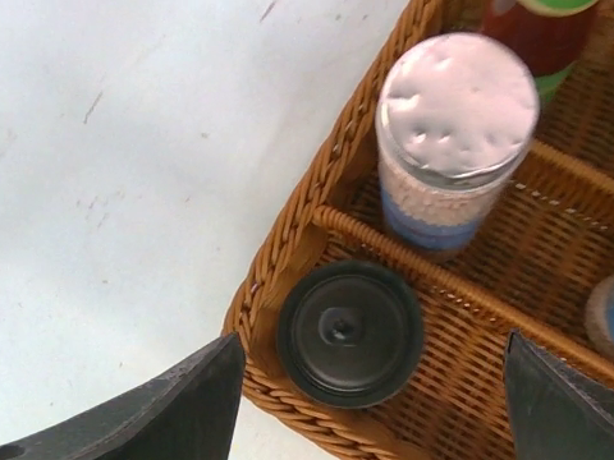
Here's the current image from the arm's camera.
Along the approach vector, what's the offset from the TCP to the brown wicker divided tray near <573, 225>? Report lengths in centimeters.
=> Around 16.5 centimeters to go.
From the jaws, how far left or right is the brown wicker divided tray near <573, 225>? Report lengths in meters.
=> Estimate: 0.125 meters to the right.
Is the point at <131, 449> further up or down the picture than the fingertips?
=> The point at <131, 449> is further down in the picture.
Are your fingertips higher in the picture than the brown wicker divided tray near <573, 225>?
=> No.
